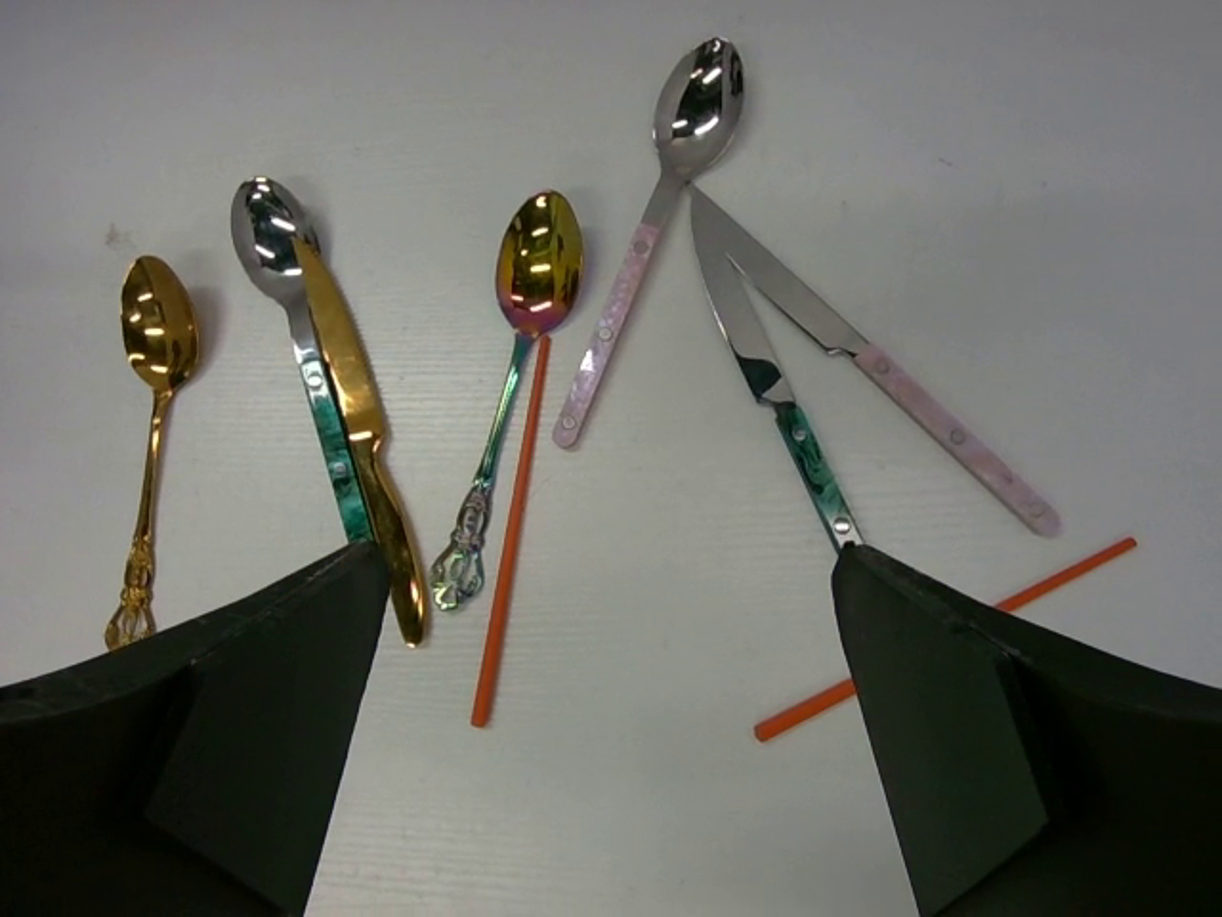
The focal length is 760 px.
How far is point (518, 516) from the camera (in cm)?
35.9
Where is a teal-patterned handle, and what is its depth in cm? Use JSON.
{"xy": [833, 511], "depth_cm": 33.9}
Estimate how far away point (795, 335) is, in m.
0.359
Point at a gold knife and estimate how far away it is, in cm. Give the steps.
Location: (340, 344)
Opposite edges: (316, 253), (424, 635)
Size in pixels = √((424 - 316)² + (635 - 253)²) = 397 px
Actual size ≈ 20.1 cm
Depth = focal length · actual size / size in pixels = 760 · 20.1 / 397 = 38.5 cm
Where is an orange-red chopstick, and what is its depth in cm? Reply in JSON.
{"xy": [816, 705], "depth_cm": 33.3}
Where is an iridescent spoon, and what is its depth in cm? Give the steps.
Location: (541, 247)
Opposite edges: (466, 600), (556, 192)
Size in pixels = √((556 - 466)² + (600 - 192)²) = 418 px
Actual size ≈ 19.5 cm
Depth = focal length · actual size / size in pixels = 760 · 19.5 / 418 = 35.5 cm
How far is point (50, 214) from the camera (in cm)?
41.3
